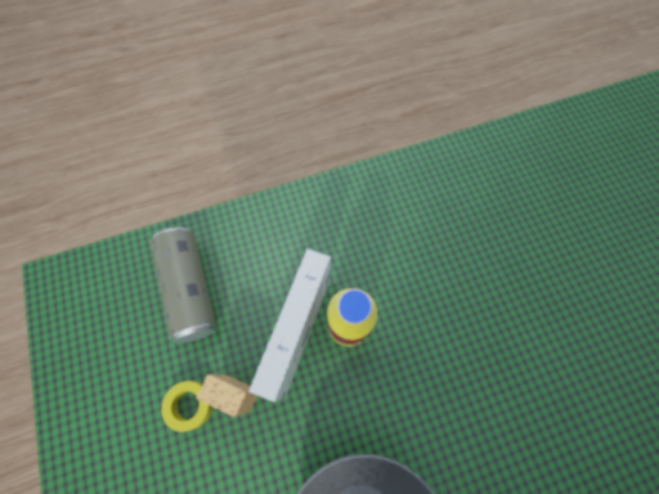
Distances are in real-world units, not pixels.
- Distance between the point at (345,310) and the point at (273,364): 0.089m
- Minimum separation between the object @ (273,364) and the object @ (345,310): 0.016m
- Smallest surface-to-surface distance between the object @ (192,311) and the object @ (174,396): 0.045m
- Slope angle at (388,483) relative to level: 44 deg
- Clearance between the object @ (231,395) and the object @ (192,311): 0.052m
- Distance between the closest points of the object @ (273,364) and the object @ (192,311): 0.078m
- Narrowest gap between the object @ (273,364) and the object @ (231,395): 0.006m
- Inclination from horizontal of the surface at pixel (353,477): 42 deg
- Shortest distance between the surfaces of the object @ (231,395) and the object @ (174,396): 0.006m
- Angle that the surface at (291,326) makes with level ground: 0 deg
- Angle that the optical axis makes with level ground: 70 deg
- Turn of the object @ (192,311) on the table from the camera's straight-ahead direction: 19 deg
